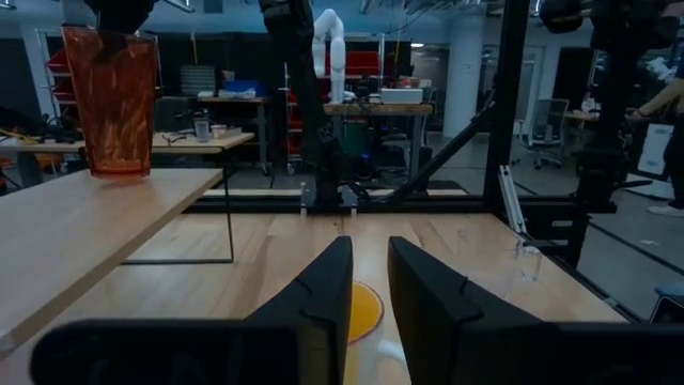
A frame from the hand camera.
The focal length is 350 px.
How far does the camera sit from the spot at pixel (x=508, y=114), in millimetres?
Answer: Approx. 730 millimetres
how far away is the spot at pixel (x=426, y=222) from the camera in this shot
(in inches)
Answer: Approx. 28.4 inches
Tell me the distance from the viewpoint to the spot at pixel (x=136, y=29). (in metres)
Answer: Approx. 0.426 metres
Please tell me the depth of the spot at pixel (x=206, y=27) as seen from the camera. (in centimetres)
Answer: Approx. 399.8 centimetres
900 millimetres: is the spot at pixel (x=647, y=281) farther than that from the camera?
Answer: Yep
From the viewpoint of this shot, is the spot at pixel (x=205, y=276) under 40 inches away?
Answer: Yep
